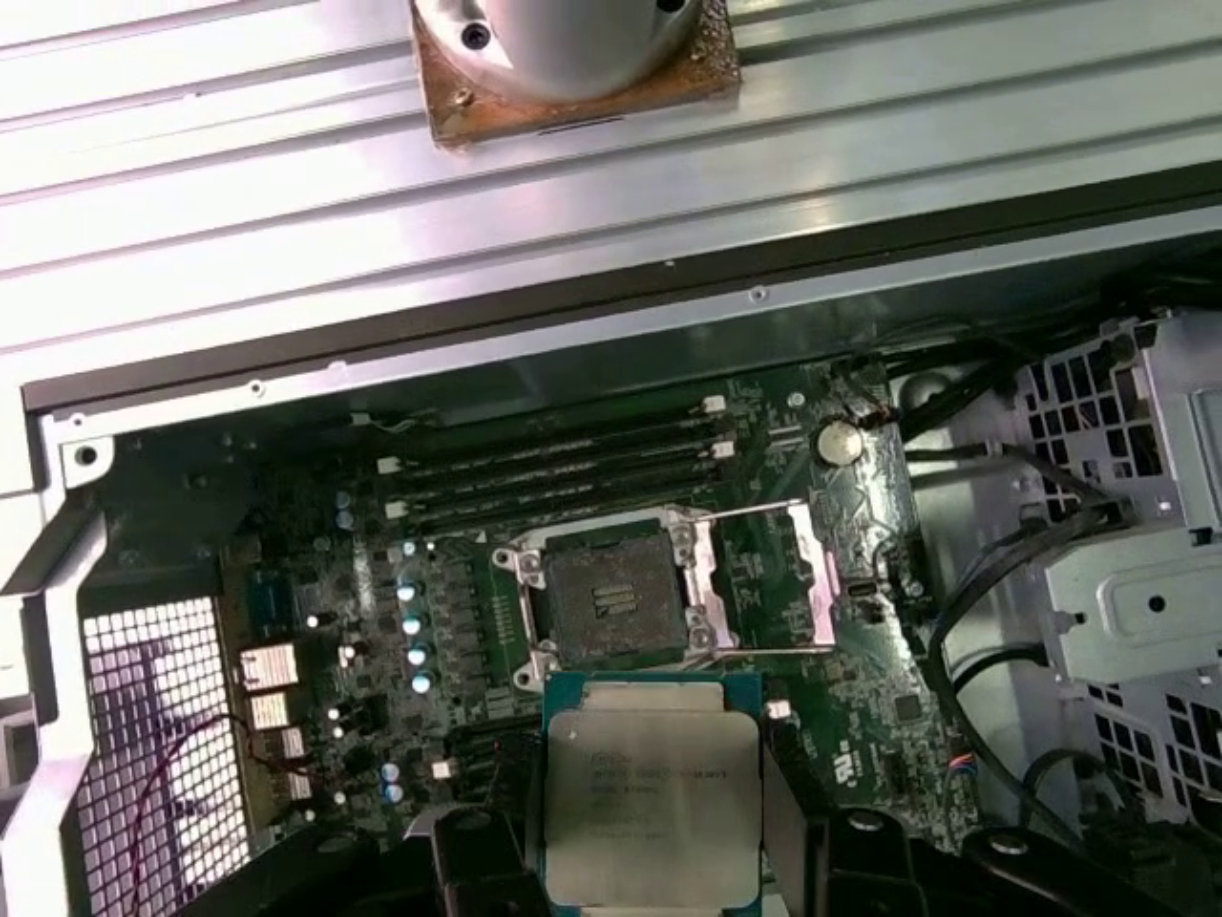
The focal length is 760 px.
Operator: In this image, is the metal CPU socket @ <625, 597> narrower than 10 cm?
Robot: Yes.
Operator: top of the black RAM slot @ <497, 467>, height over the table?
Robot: Around 1.7 cm.
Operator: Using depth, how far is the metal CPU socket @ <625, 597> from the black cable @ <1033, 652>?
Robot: Around 19.1 cm.
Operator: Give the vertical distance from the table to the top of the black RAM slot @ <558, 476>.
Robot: Around 1.6 cm.
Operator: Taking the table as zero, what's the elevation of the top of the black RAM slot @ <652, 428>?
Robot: Around 1.8 cm.
